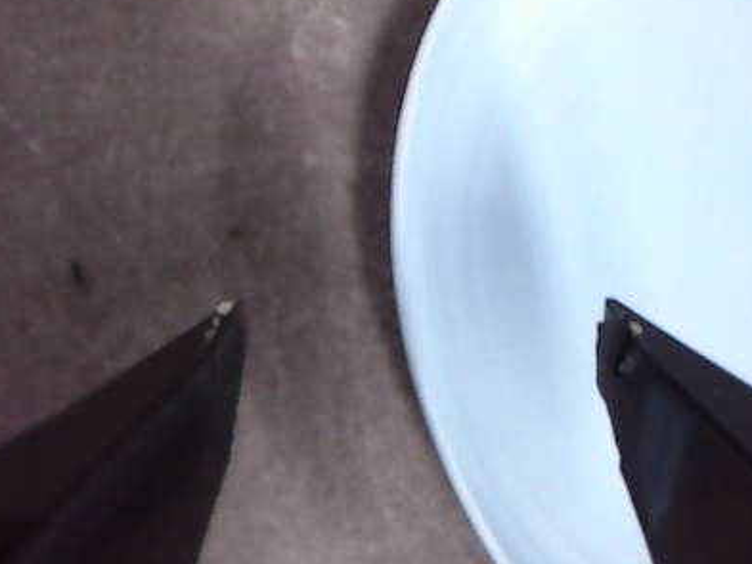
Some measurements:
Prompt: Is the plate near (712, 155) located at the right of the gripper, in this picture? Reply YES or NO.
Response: YES

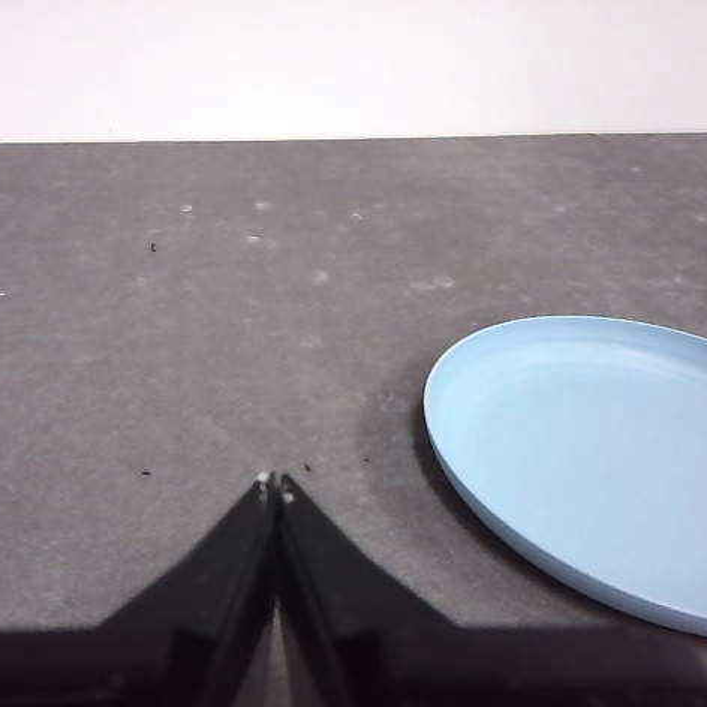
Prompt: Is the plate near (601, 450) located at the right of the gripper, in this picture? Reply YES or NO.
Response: YES

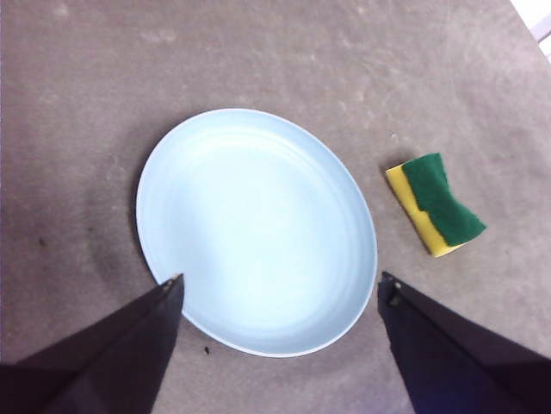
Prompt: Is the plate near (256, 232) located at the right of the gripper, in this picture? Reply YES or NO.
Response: NO

